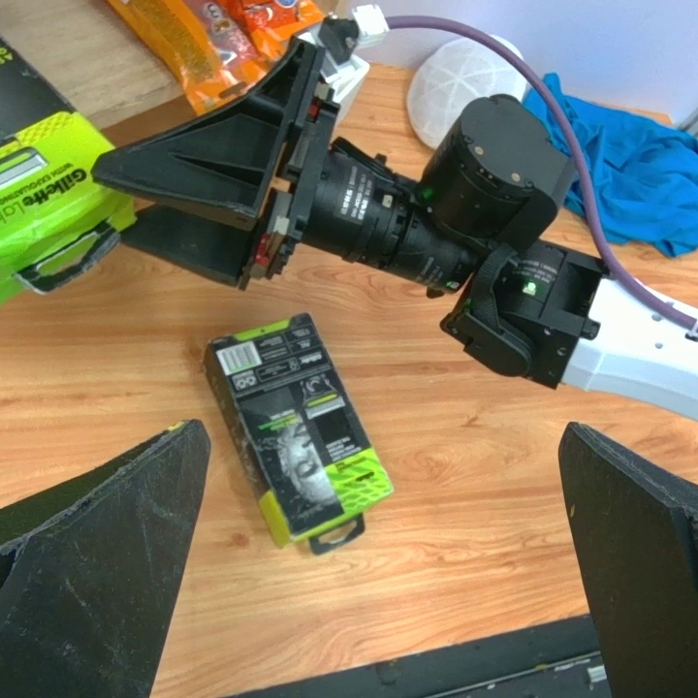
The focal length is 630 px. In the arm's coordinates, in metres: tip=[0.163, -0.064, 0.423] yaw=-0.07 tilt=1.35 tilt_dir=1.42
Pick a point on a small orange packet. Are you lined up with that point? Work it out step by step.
Small orange packet: at (190, 32)
Spot straight below the gripper: (204, 596)
Error right in the image: about -0.079 m
Error up in the image: about 0.330 m
Image right, in the arm's axes = (cos(yaw), sin(yaw)) = (cos(-0.07), sin(-0.07)) = (0.998, -0.070)
Image up, in the arm's axes = (-sin(yaw), cos(yaw)) = (0.070, 0.998)
Move = error right * image right + error up * image up = -0.079 * (0.998, -0.070) + 0.330 * (0.070, 0.998) = (-0.056, 0.335) m
Goal = tip + move = (0.163, -0.064) + (-0.056, 0.335) = (0.107, 0.271) m
Distance to move = sqrt((-0.056)^2 + 0.335^2) = 0.340 m
Lined up (within 0.02 m)? 0.340 >= 0.02, so no
